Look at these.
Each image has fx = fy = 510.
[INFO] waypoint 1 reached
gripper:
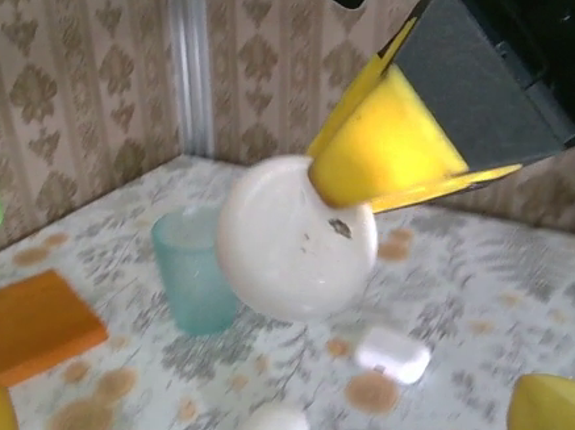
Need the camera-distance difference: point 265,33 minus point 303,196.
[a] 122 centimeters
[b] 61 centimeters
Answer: b
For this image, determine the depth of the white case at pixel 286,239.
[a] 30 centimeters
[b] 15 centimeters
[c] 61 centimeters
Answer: b
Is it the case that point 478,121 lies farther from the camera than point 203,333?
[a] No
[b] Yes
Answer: a
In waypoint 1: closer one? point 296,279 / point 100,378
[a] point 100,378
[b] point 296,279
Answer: b
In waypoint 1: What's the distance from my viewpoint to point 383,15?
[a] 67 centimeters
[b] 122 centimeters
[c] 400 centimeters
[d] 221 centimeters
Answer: a
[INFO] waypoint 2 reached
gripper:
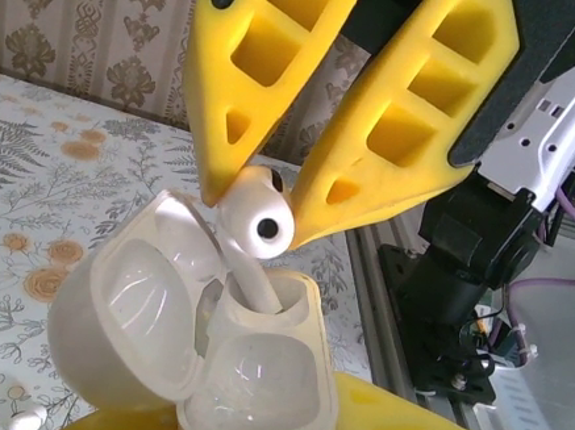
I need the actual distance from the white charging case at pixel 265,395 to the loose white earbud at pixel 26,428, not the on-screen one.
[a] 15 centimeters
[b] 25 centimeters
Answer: b
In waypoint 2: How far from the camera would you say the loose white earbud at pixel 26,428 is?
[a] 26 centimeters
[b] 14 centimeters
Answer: a
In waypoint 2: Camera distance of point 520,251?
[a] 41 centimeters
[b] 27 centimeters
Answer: a
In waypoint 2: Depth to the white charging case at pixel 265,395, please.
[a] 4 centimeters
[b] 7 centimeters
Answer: b
